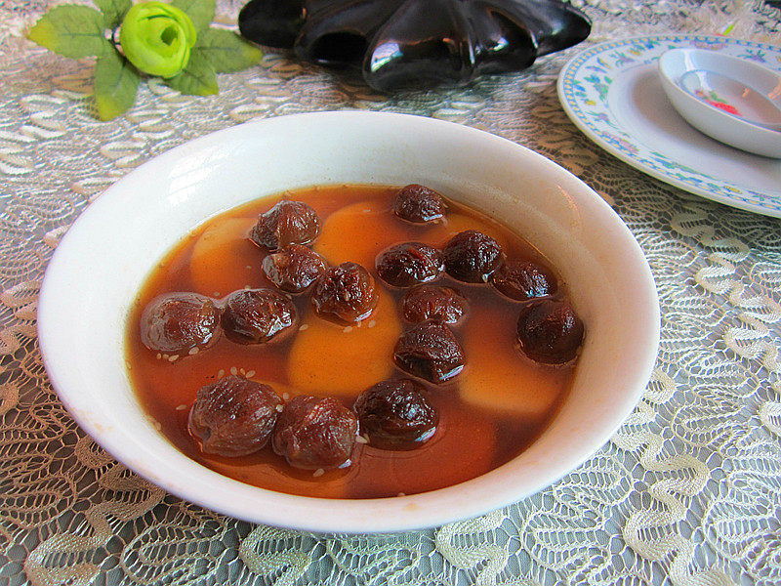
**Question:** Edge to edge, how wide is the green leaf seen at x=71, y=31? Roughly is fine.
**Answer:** 3 centimeters

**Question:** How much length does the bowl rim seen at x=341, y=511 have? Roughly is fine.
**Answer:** 17 centimeters

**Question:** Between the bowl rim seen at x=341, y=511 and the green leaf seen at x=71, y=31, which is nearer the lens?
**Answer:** the bowl rim

